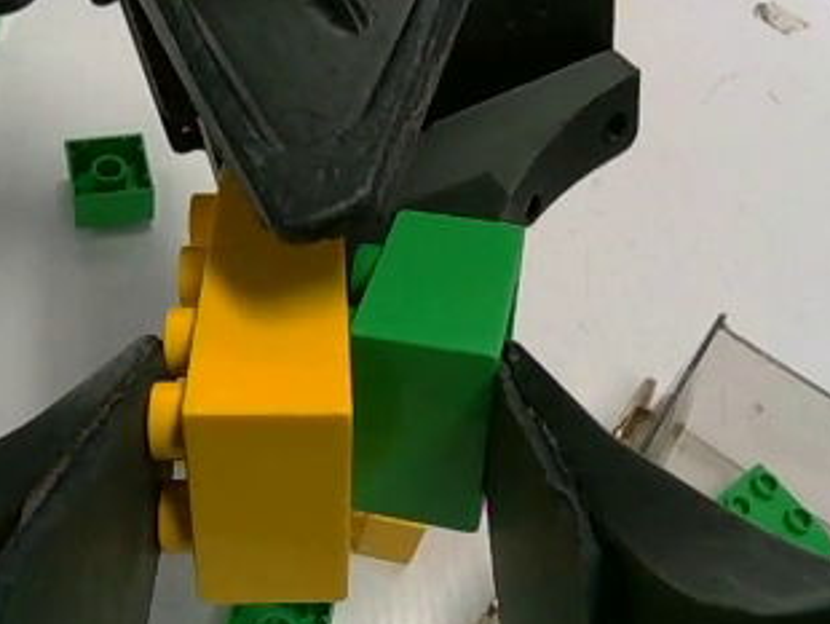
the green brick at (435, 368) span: 4cm
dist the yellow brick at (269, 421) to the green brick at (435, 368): 2cm
